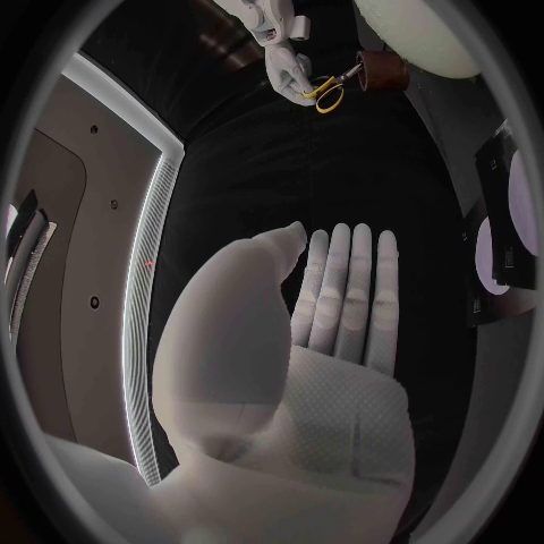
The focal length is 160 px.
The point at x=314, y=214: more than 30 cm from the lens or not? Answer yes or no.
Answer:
yes
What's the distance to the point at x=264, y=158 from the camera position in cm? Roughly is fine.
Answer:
72 cm
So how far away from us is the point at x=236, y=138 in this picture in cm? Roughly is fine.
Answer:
86 cm
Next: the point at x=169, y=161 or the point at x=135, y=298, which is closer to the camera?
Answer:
the point at x=135, y=298
